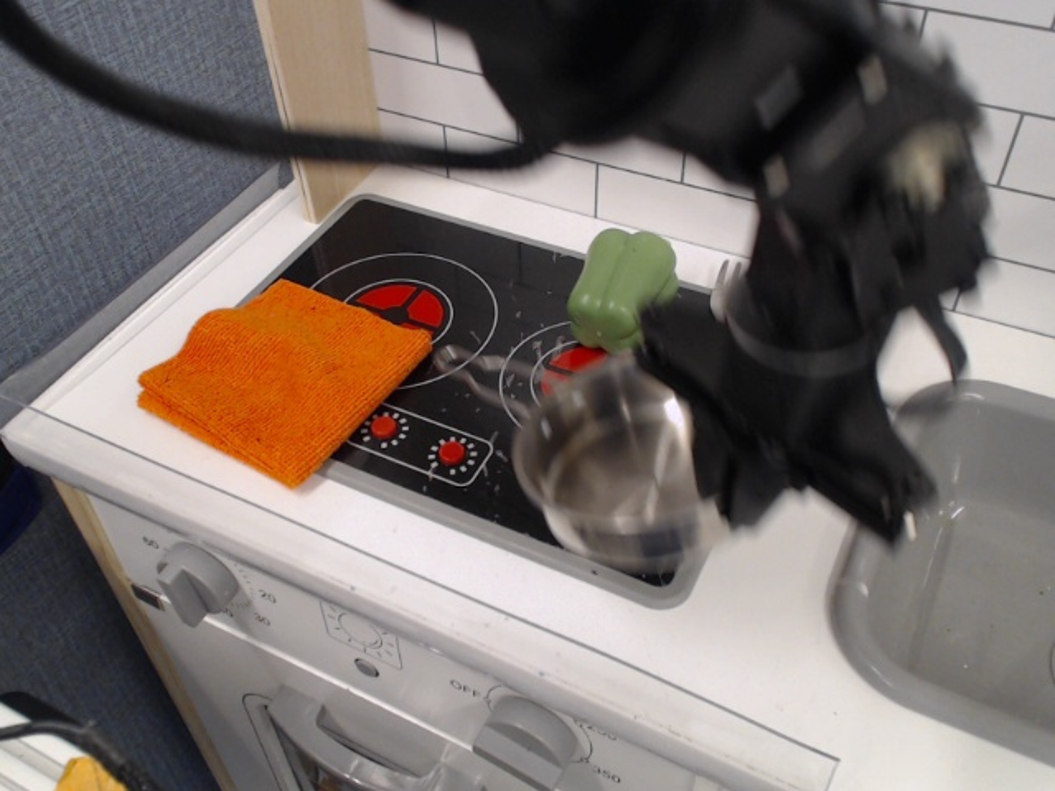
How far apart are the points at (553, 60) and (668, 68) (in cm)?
1.6
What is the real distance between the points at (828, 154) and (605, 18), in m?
0.060
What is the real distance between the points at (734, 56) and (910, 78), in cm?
3.5
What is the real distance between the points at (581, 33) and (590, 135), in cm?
1.7
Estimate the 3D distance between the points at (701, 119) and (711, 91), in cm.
0.6
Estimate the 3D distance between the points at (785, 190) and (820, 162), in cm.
0.8
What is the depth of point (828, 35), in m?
0.163
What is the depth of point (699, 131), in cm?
16.9
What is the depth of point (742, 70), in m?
0.162
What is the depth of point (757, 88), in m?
0.166
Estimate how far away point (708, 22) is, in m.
0.133
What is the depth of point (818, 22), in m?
0.160
